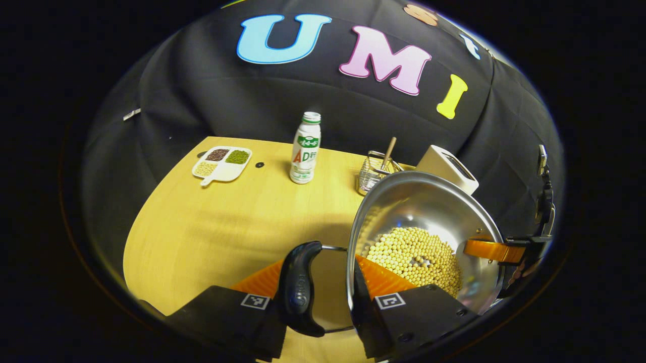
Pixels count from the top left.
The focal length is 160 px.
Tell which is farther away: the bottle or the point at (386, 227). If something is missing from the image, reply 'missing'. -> The bottle, by depth.
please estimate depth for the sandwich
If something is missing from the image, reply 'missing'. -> missing
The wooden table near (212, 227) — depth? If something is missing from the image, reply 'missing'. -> Roughly 0.271 meters from the viewpoint.
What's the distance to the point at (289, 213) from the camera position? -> Around 0.351 meters.
